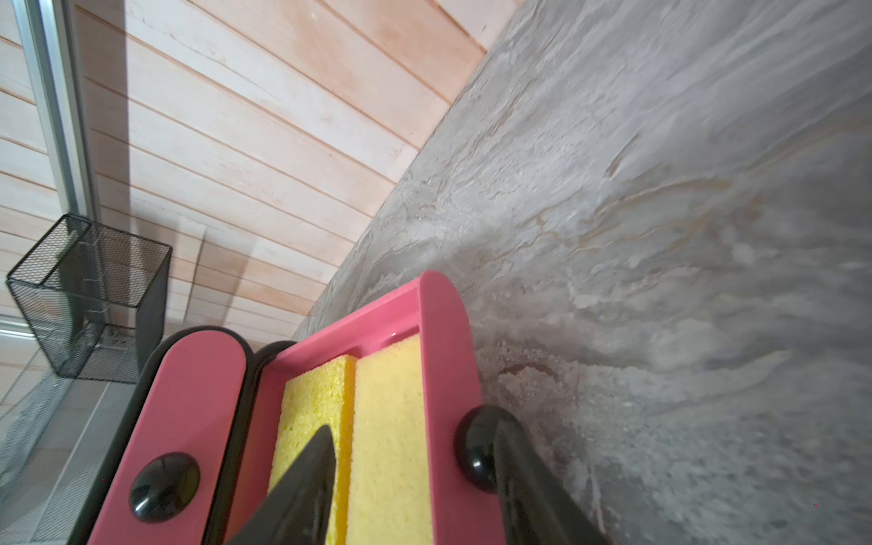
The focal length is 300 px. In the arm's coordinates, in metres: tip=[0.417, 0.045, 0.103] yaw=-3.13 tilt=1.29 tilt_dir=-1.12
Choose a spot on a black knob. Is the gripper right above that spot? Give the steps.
Black knob: pixel (168, 479)
Where the gripper would land: (589, 457)
Offset right in the picture ≈ -0.155 m
Offset up in the picture ≈ -0.009 m
Picture right, in the arm's axes = (cos(yaw), sin(yaw)) = (cos(-3.13), sin(-3.13)) = (-1.000, -0.012)
Picture up, in the arm's axes = (-sin(yaw), cos(yaw)) = (0.012, -1.000)
Move = offset right · picture right + offset up · picture up = -0.155 · (-1.000, -0.012) + (-0.009) · (0.012, -1.000) = (0.155, 0.011) m
Target = tip + move = (0.417, 0.045) + (0.155, 0.011) = (0.572, 0.056) m
Length of the move = √(0.155² + 0.011²) = 0.155 m
Lined up (within 0.02 m)? 0.155 ≥ 0.02, so no
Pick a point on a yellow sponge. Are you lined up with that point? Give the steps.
Yellow sponge: pixel (319, 394)
Where the gripper would land: (589, 457)
Offset right in the picture ≈ -0.130 m
Offset up in the picture ≈ 0.038 m
Picture right, in the arm's axes = (cos(yaw), sin(yaw)) = (cos(-3.13), sin(-3.13)) = (-1.000, -0.012)
Picture up, in the arm's axes = (-sin(yaw), cos(yaw)) = (0.012, -1.000)
Move = offset right · picture right + offset up · picture up = -0.130 · (-1.000, -0.012) + 0.038 · (0.012, -1.000) = (0.130, -0.036) m
Target = tip + move = (0.417, 0.045) + (0.130, -0.036) = (0.547, 0.009) m
Length of the move = √(0.130² + (-0.036)²) = 0.135 m
Lined up (within 0.02 m)? 0.135 ≥ 0.02, so no
